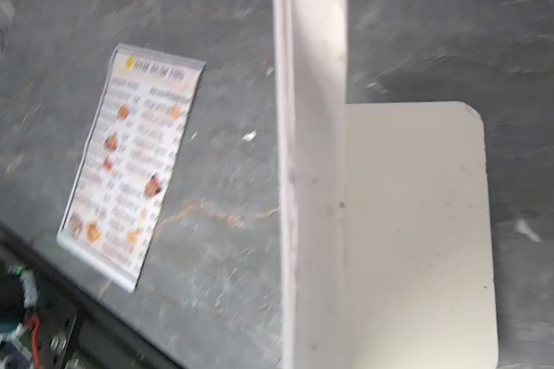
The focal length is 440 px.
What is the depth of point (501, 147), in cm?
27.2
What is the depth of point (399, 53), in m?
0.316
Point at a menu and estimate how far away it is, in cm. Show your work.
Position in the image: (142, 115)
Endpoints: (94, 267), (160, 53)
Apparent size = sqrt((160 - 94)**2 + (267 - 53)**2) = 224 px
Real size ~ 21.1 cm
Distance = focal length * real size / apparent size = 440 * 21.1 / 224 = 41.4 cm
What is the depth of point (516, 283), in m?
0.257
